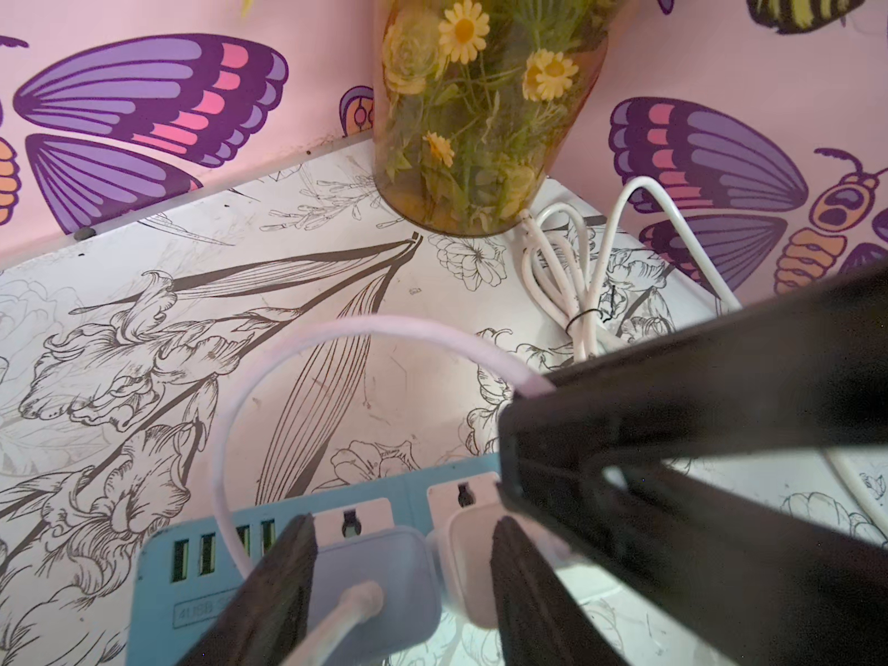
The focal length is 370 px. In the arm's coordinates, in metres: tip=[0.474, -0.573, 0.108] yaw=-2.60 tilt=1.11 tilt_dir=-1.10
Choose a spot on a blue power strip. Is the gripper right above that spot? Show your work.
Blue power strip: at (187, 584)
Where the gripper would land: (394, 552)
Error right in the picture ≈ -0.070 m
Error up in the picture ≈ -0.006 m
Picture right, in the arm's axes = (cos(yaw), sin(yaw)) = (cos(-2.60), sin(-2.60)) = (-0.857, -0.516)
Picture up, in the arm's axes = (-sin(yaw), cos(yaw)) = (0.516, -0.857)
Move = error right × picture right + error up × picture up = -0.070 × (-0.857, -0.516) + (-0.006) × (0.516, -0.857) = (0.057, 0.041) m
New position = tip + move = (0.474, -0.573) + (0.057, 0.041) = (0.531, -0.532) m
Length of the move = √(0.057² + 0.041²) = 0.070 m
Lined up (within 0.02 m)? 0.070 ≥ 0.02, so no
